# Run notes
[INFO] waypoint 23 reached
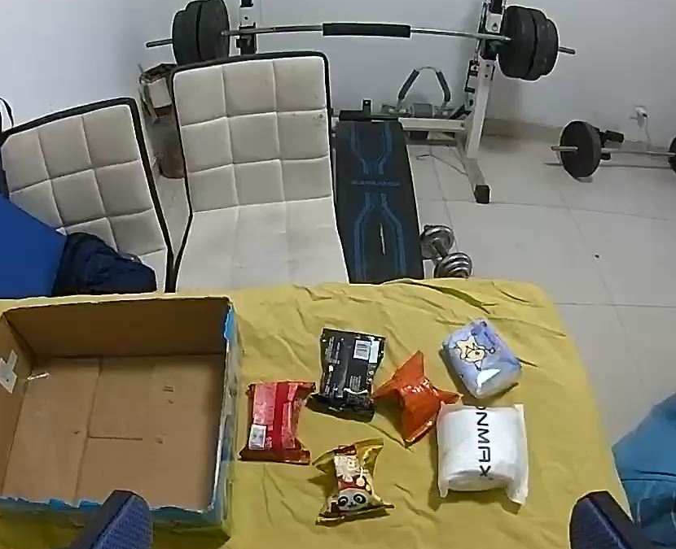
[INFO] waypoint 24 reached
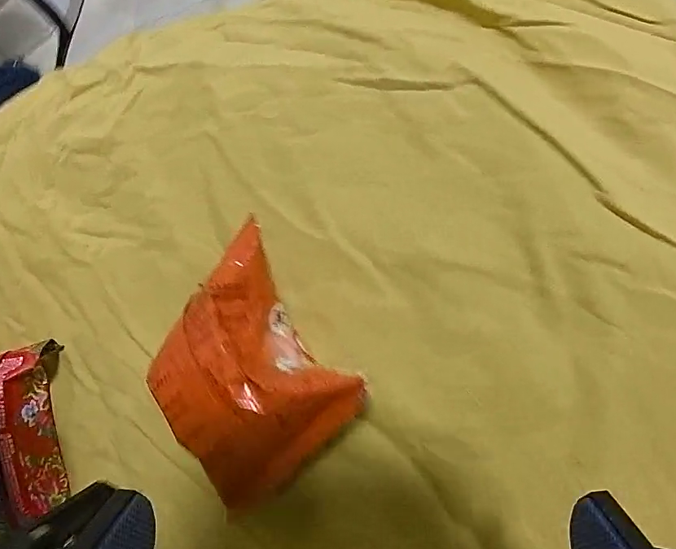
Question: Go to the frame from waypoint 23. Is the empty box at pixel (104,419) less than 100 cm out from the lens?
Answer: yes

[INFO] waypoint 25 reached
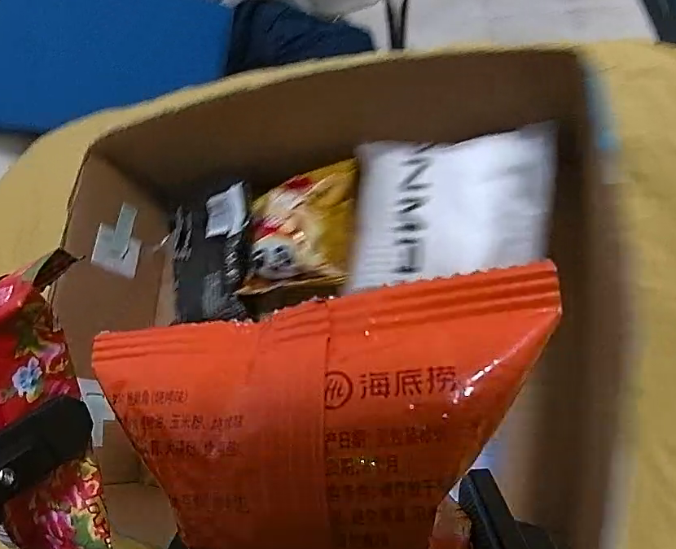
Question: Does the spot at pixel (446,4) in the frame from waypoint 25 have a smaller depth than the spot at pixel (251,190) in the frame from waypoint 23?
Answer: yes

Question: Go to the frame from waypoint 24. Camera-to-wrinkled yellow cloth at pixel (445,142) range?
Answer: 20.4 cm

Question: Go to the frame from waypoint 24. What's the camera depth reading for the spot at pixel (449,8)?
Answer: 21.9 cm

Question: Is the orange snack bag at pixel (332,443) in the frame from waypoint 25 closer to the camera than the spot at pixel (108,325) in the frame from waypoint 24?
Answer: yes

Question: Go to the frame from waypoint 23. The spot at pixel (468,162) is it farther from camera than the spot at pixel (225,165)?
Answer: yes

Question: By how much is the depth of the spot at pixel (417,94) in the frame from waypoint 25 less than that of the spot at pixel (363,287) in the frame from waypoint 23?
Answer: 48.9 cm

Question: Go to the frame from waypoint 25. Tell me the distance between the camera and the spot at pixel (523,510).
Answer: 25.6 cm

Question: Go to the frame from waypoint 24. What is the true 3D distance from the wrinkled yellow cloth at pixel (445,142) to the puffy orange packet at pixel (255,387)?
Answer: 12.5 cm

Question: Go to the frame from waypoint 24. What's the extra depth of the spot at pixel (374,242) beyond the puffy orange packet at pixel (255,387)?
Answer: 4.2 cm

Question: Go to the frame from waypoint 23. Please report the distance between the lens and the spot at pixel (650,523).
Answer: 69.3 cm

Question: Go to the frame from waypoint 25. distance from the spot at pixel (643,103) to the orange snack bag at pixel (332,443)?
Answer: 36.7 cm

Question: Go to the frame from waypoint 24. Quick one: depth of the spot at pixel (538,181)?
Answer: 19.1 cm

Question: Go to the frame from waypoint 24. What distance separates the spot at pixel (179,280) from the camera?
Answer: 21.8 cm

